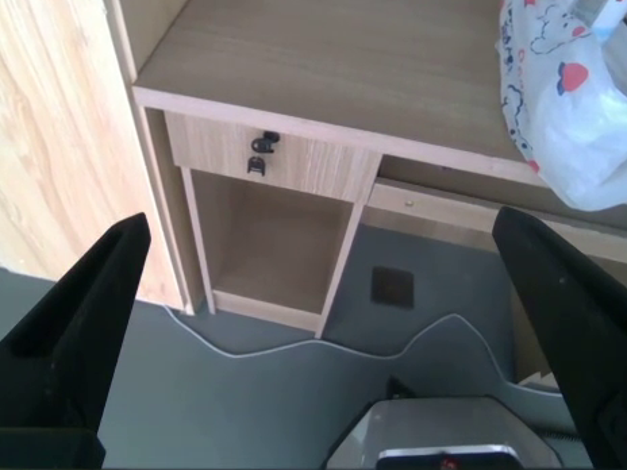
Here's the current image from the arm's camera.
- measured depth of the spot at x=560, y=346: 10.6 cm
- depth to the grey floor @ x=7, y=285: 106.0 cm
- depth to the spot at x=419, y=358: 109.1 cm
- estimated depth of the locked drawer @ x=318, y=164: 58.8 cm
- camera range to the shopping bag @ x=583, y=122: 42.4 cm
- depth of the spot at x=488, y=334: 115.3 cm
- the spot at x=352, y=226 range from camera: 71.0 cm
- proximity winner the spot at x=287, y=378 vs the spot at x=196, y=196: The spot at x=196, y=196
